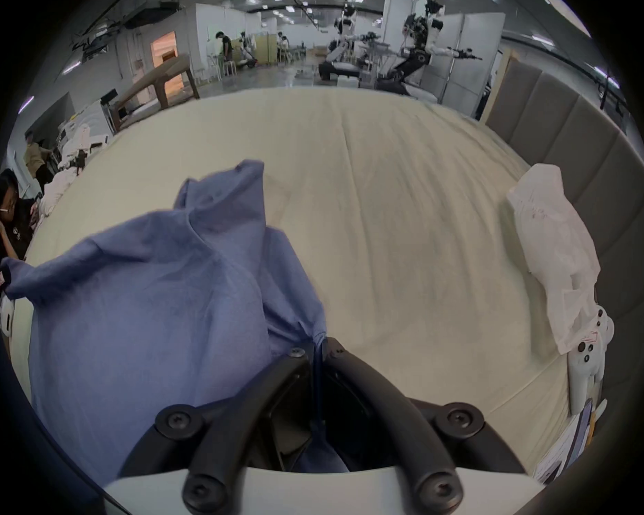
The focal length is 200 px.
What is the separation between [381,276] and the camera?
0.138 m

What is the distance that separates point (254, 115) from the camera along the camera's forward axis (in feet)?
0.954

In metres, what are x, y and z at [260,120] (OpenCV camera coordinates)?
(-0.107, -0.237, 0.275)

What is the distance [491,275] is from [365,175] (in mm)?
167

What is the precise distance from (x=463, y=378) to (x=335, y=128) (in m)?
0.337

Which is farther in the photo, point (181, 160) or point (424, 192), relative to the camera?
point (181, 160)

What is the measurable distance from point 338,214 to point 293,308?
0.089 meters

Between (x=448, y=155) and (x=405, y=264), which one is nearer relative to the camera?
(x=405, y=264)

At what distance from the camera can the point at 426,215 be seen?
6.76 inches

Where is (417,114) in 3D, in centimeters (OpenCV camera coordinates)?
(22.9, -34.2, 35.1)

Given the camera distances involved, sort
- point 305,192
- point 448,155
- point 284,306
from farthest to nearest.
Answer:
point 448,155, point 305,192, point 284,306

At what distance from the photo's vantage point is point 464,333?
11.6cm

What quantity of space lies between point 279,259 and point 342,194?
0.090 m

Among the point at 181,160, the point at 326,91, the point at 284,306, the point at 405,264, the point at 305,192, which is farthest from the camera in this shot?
the point at 326,91

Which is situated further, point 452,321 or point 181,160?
point 181,160

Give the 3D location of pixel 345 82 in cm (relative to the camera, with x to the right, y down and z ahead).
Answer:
(33.6, -246.8, 203.3)

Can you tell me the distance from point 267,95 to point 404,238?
1.651 ft

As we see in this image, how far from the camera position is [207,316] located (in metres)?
0.112

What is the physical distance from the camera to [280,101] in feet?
1.123

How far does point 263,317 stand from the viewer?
11.3 centimetres

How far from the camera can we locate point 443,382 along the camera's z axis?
0.325 ft

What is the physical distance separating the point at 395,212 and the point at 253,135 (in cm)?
23.1

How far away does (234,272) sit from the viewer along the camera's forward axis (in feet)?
0.394
